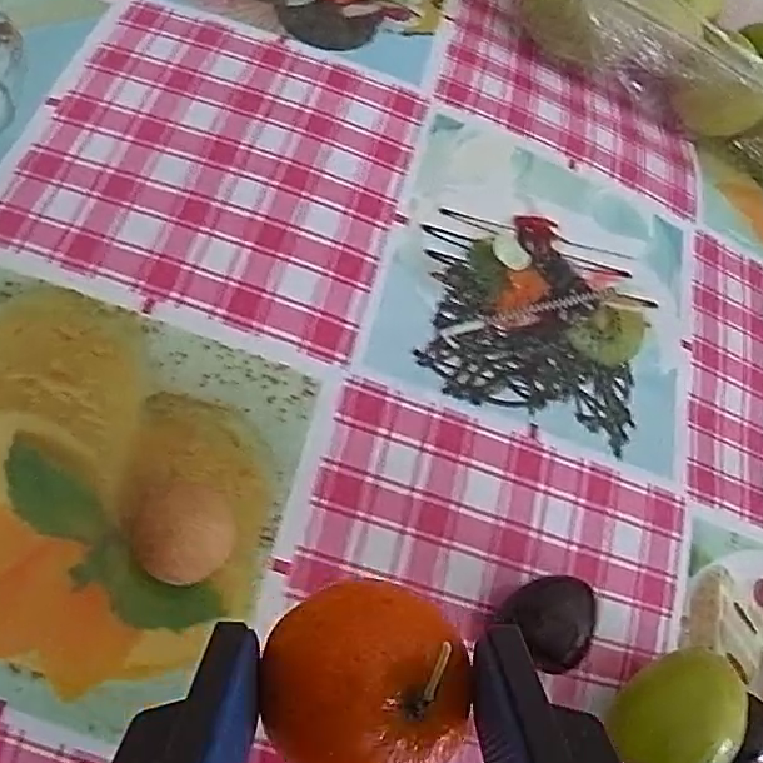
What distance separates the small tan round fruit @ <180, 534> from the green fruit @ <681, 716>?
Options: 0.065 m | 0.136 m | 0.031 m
0.136 m

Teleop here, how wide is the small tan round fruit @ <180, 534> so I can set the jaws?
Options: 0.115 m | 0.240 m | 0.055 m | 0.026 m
0.026 m

